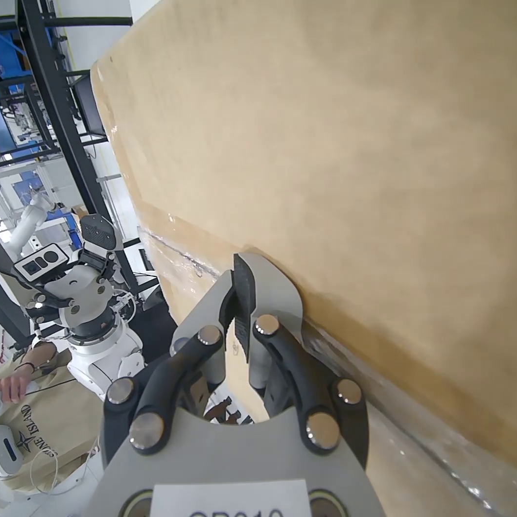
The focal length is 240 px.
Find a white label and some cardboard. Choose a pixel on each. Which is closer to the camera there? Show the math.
White label: at (270, 498), depth ≈ 4.5 cm
Cardboard: at (283, 119), depth ≈ 6.6 cm
Compare the depths: 4.5 < 6.6
Closer: white label
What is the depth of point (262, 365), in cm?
8.3
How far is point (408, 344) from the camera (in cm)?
6.7
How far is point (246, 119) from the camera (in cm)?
7.6
